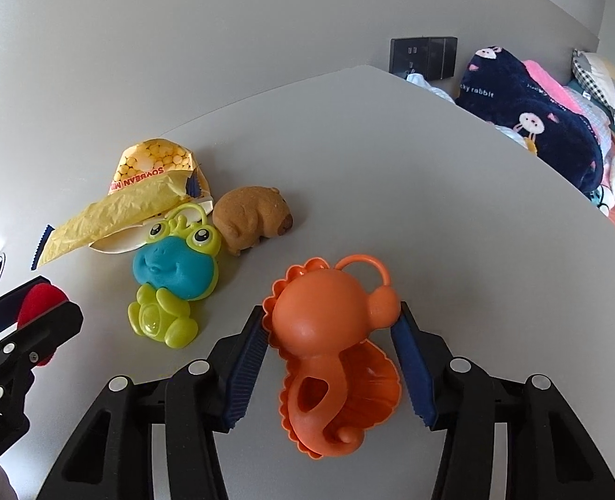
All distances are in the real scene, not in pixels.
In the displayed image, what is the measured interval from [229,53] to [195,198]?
0.202m

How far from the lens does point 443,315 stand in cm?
13.6

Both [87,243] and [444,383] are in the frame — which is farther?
[87,243]

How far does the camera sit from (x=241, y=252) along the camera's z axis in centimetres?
17.2

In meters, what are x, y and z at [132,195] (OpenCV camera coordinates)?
(-0.111, -0.033, 0.155)

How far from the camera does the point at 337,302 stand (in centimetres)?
9.7

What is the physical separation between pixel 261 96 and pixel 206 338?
27.7cm

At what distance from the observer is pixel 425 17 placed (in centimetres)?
31.5

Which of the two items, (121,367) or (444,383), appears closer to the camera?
(444,383)

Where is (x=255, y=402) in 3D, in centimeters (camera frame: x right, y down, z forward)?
(-2.6, 7.2, 12.2)

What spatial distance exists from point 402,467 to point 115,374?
6.32 inches

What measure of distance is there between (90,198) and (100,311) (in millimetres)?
143

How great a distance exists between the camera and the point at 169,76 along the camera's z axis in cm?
23.6

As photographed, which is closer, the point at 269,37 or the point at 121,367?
the point at 121,367

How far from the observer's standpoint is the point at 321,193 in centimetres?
19.4

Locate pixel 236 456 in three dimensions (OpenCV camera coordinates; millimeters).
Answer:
(-35, 96, 106)

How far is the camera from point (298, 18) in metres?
0.254

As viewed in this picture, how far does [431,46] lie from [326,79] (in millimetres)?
223

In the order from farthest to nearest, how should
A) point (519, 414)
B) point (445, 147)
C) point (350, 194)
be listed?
point (445, 147) → point (350, 194) → point (519, 414)

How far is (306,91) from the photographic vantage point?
0.972 feet

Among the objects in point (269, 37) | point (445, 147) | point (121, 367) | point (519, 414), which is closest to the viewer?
point (519, 414)

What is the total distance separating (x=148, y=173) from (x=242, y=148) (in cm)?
8.5

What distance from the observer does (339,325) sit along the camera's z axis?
0.095 m
